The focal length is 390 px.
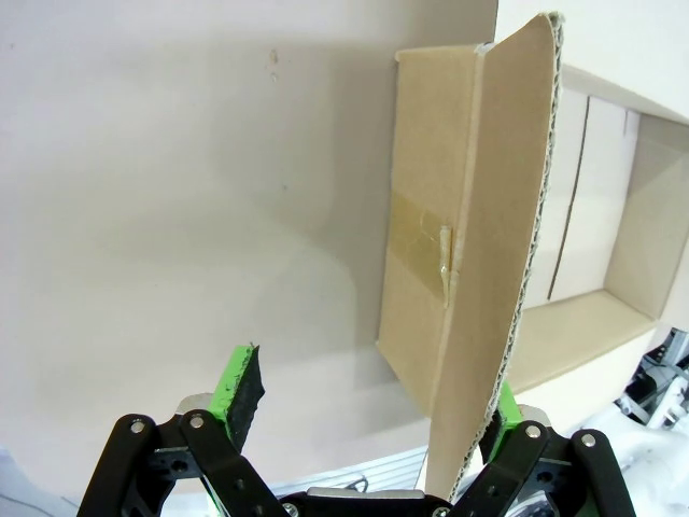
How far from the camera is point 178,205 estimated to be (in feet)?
0.70

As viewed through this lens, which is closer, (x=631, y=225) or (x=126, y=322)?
(x=126, y=322)

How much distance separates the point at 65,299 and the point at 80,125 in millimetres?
109

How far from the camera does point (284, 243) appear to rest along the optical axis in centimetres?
25.0

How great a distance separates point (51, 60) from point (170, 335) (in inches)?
7.64

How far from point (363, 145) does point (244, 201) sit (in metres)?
0.09

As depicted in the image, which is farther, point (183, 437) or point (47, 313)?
point (47, 313)

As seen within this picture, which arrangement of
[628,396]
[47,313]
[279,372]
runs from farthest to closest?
[628,396]
[279,372]
[47,313]

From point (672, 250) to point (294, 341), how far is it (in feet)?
1.24

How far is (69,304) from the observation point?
8.01 inches

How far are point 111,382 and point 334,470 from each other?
0.23 metres

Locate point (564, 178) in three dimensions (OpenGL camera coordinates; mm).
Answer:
(197, 93, -316)

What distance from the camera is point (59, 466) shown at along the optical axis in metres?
0.23

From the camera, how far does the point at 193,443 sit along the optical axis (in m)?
0.09

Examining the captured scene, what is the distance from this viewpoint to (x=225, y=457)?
8.2cm

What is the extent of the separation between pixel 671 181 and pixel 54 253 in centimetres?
52.3

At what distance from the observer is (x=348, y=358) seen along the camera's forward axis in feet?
1.00

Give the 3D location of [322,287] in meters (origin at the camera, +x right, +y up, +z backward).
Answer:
(-0.021, -0.006, -0.272)

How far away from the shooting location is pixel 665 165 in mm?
293

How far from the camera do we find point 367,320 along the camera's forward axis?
29.8cm

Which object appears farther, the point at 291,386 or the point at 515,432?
the point at 291,386

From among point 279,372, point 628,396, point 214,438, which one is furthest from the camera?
point 628,396

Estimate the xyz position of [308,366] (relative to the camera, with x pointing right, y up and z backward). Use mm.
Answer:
(-34, -67, -292)
